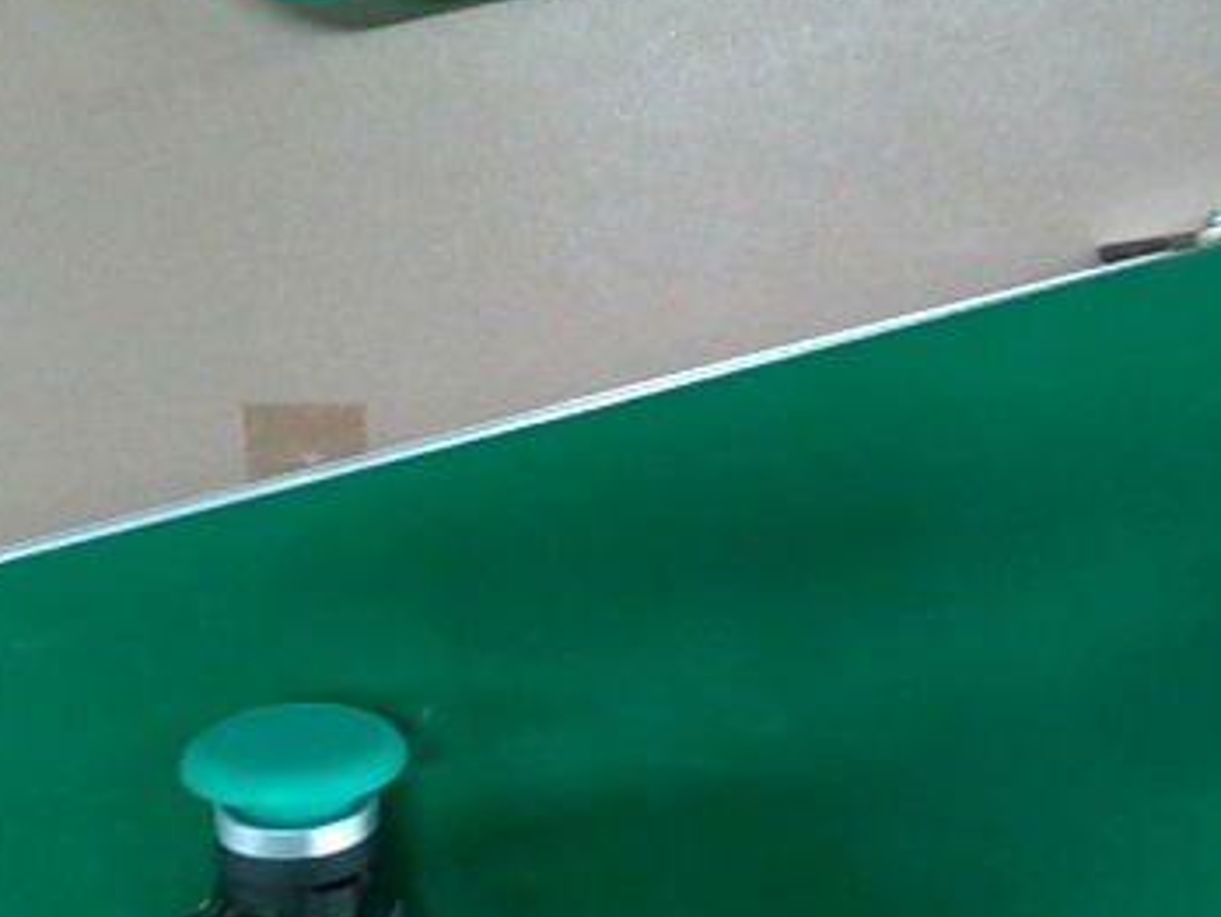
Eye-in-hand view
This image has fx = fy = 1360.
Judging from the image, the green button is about 40 millimeters long.
